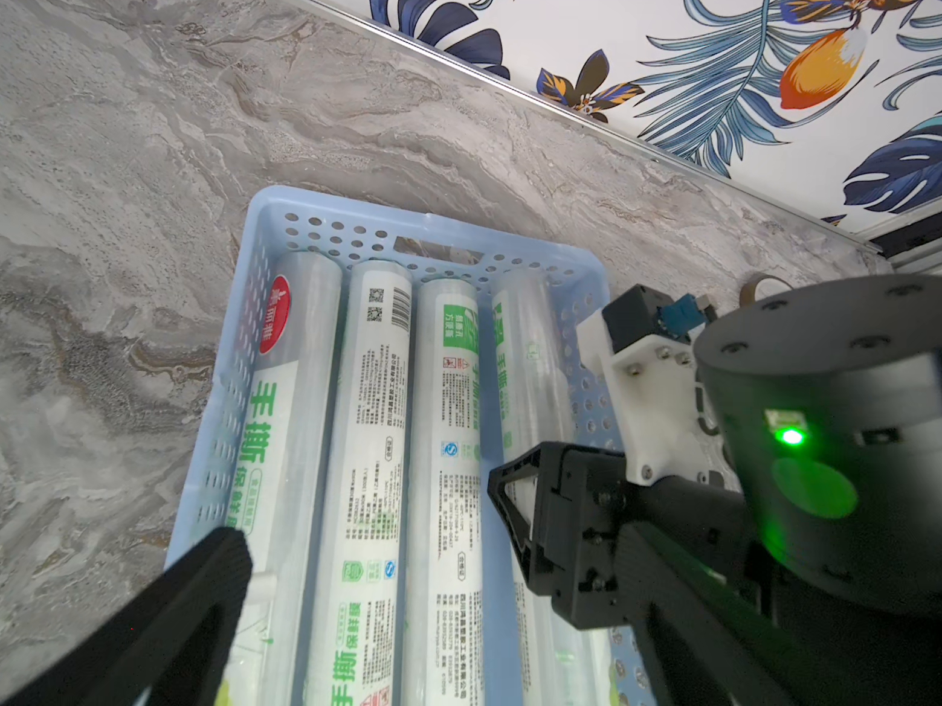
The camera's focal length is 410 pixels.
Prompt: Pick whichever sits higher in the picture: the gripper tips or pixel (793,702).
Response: the gripper tips

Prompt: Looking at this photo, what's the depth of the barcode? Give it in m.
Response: 0.285

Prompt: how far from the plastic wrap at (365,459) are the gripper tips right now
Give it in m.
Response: 0.153

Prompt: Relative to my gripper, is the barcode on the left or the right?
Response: left

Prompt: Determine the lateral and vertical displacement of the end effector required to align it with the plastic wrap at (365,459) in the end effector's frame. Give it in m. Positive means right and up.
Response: (-0.041, -0.088)

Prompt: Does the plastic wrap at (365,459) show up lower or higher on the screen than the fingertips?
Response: higher

